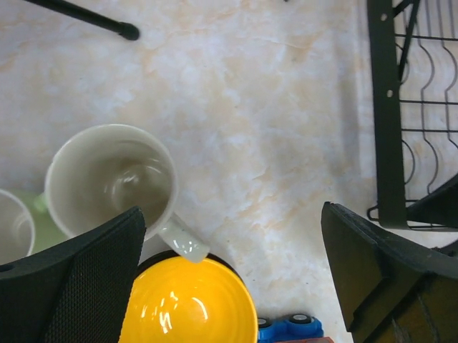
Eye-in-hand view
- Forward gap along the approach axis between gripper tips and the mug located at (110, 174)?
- 0.135 meters.
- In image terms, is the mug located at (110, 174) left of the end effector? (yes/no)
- Yes.
